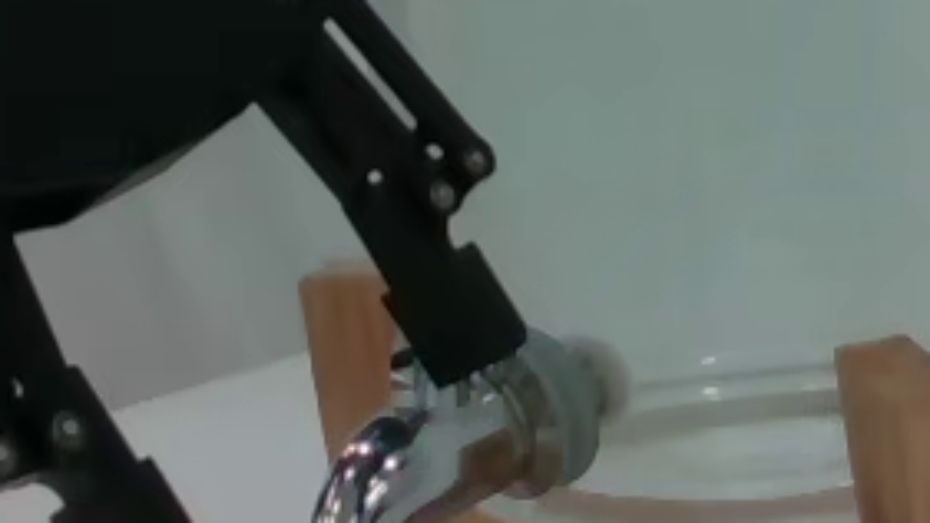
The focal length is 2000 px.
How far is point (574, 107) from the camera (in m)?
0.373
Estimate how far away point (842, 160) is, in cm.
36.7
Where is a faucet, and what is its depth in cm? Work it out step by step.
Position in the image: (517, 428)
Endpoints: (397, 374), (475, 505)
Span in pixels = sqrt((475 - 397)**2 + (505 - 374)**2) = 152 px
True span ~ 3.0 cm
Depth = focal length * true span / span in pixels = 2000 * 3.0 / 152 = 39.5 cm
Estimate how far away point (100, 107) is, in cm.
27.4
